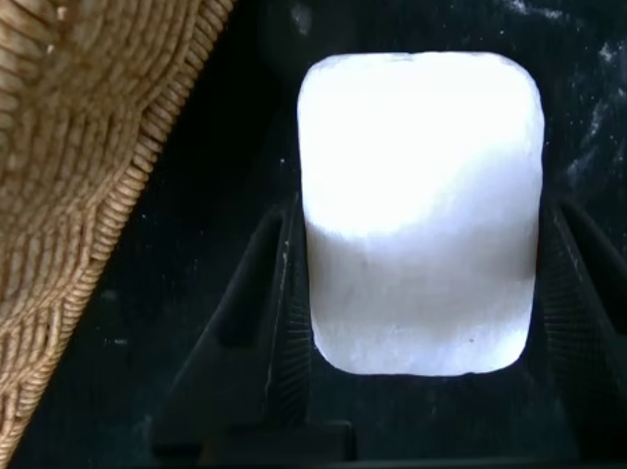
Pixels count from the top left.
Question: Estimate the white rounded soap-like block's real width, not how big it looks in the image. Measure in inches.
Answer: 2.1 inches

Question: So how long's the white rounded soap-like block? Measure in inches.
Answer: 3.0 inches

